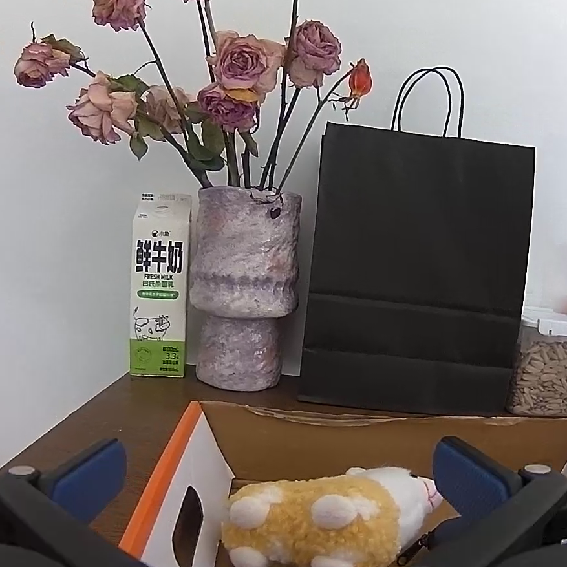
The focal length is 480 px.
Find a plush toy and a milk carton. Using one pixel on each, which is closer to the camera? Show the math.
Plush toy: at (354, 521), depth ≈ 22.0 cm
Milk carton: at (160, 220), depth ≈ 56.7 cm
Compare the depths: 22.0 < 56.7
Closer: plush toy
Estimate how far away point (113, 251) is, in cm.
67.9
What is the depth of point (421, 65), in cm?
57.5
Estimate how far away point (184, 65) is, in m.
0.61
